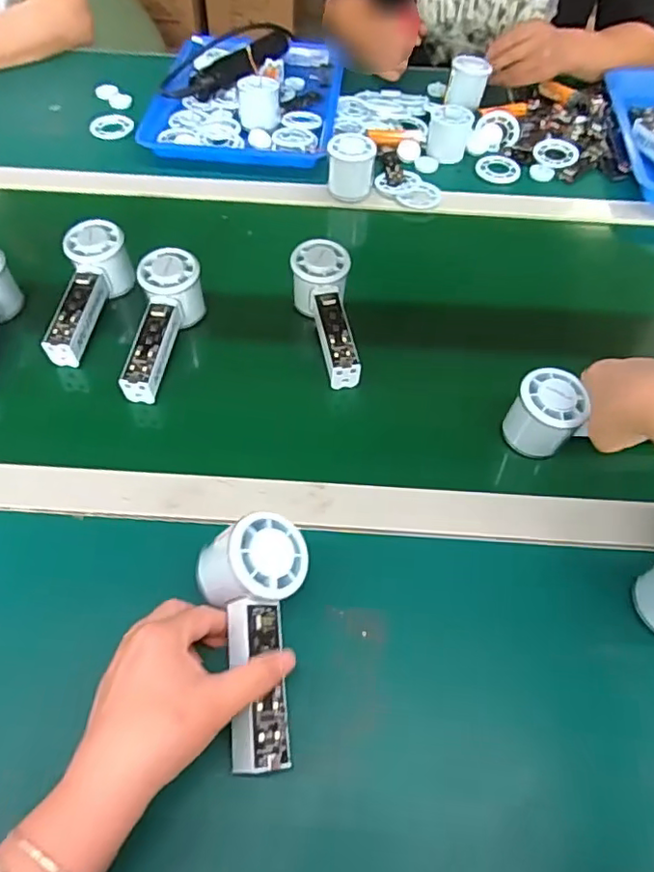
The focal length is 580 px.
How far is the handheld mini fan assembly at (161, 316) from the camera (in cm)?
54.6
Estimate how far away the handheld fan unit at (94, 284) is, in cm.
58.1
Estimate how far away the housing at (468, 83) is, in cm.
81.8
